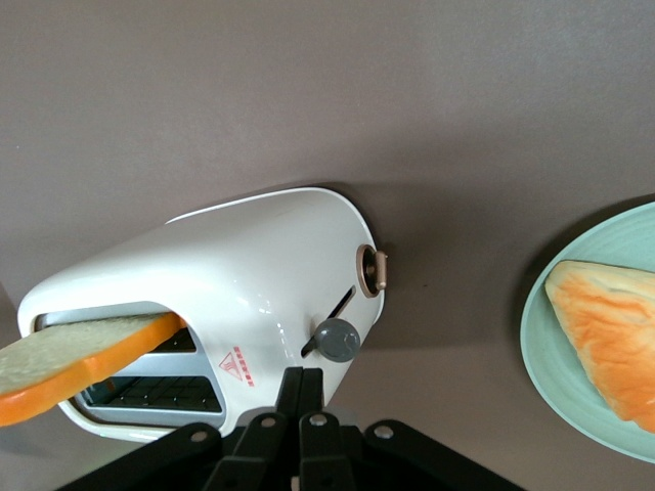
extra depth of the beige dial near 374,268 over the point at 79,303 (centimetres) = 5.3
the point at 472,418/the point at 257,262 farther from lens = point at 472,418
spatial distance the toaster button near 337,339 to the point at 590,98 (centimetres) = 21.1
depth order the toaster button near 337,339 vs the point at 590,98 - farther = point at 590,98
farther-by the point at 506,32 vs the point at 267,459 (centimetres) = 15.2
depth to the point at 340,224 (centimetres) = 27.8
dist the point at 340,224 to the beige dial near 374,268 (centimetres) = 4.1
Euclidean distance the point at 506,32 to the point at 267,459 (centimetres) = 26.9
